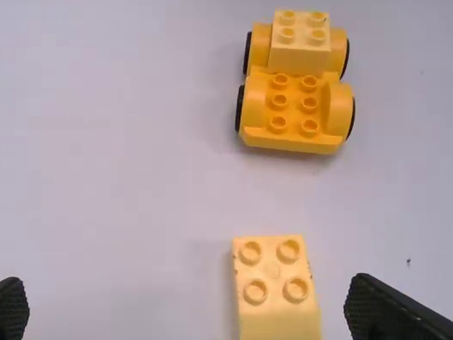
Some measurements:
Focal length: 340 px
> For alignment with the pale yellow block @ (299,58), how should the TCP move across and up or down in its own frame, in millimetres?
Move the gripper 63mm right and 48mm up.
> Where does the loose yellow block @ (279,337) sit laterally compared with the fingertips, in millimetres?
Around 37mm right.
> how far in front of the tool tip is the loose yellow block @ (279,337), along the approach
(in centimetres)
Around 2.0cm to go.
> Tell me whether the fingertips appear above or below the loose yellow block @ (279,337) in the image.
In the image, the fingertips are above the loose yellow block @ (279,337).
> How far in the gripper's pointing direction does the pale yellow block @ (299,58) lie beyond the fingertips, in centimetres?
12.5cm more.
